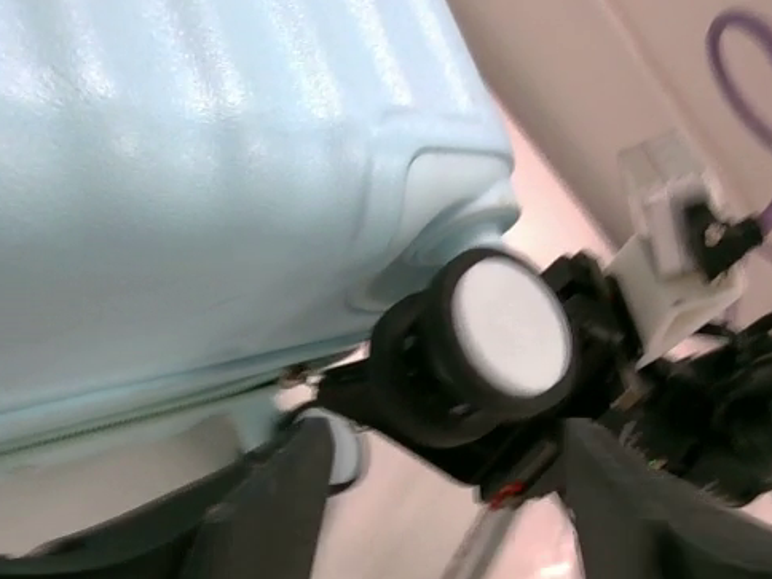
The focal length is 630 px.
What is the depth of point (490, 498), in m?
0.274
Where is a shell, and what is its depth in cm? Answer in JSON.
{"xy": [161, 176], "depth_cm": 13.9}
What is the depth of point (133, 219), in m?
0.138
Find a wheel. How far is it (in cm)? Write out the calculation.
Pixel: (508, 327)
Edge pixels: (459, 257), (538, 415)
Size in the image = √((538 - 459)² + (415 - 257)²) = 177 px
Physical size ≈ 5.4 cm
Depth = focal length × physical size / size in the image = 630 × 5.4 / 177 = 19.2 cm
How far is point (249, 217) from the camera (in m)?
0.157
